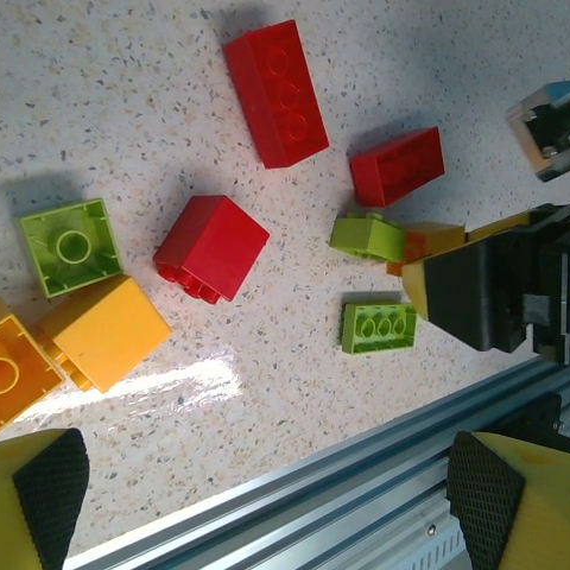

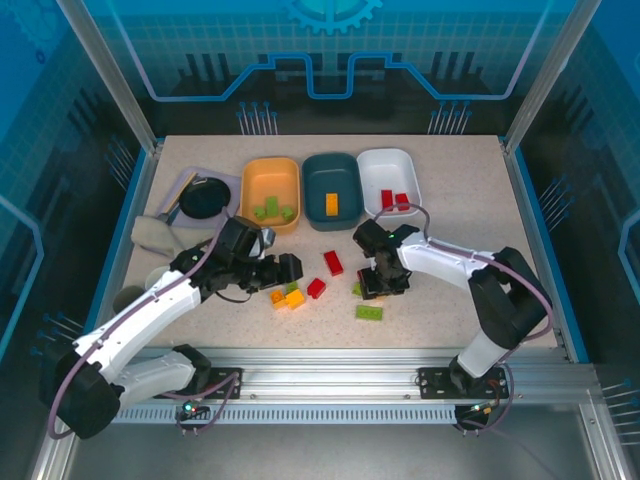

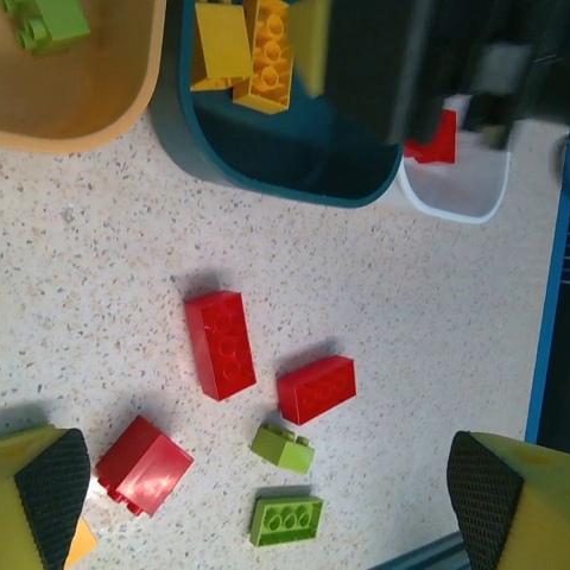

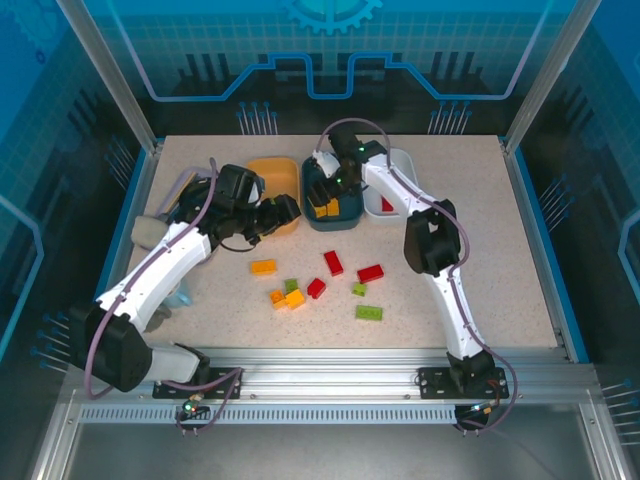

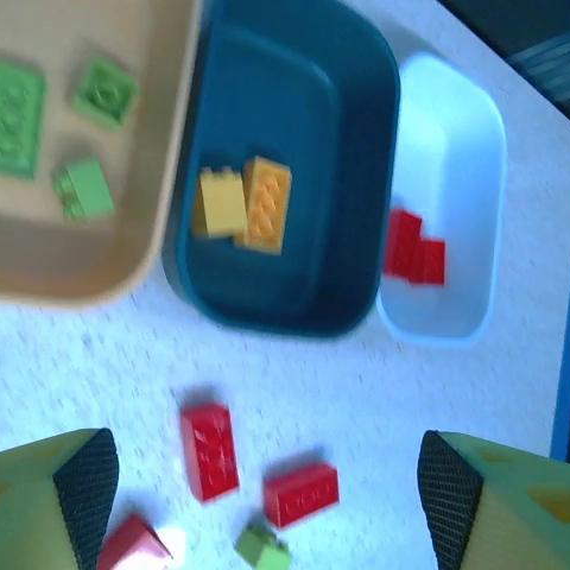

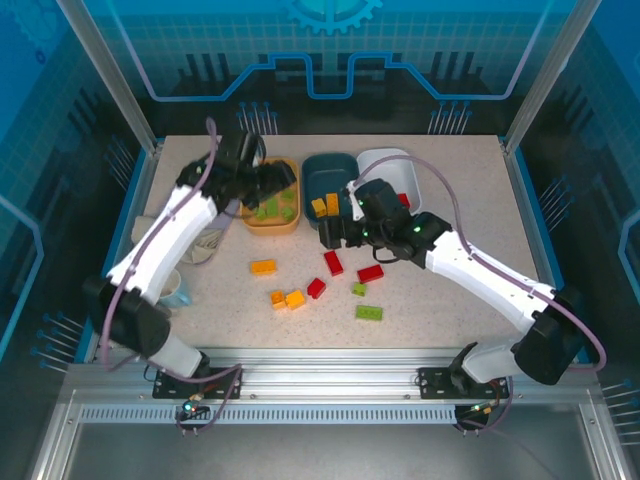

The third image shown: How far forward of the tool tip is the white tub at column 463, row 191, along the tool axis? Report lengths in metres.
About 0.349 m.
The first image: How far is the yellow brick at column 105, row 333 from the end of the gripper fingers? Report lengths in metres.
0.109 m.
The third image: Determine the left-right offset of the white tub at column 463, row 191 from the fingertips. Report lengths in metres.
Should be 0.177 m right.
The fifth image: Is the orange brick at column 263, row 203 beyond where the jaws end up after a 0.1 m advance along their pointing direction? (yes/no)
yes
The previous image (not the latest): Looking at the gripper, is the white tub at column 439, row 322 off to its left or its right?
Confirmed: right.
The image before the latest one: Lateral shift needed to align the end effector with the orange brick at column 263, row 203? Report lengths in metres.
For the orange brick at column 263, row 203: 0.005 m left.
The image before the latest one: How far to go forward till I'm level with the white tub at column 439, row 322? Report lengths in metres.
0.323 m forward.
